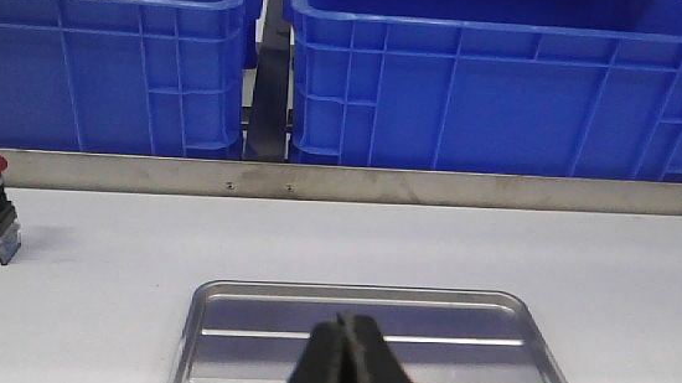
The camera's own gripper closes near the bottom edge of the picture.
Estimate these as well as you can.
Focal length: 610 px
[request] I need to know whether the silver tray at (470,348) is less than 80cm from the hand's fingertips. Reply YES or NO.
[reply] YES
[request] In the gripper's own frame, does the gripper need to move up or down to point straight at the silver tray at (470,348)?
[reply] down
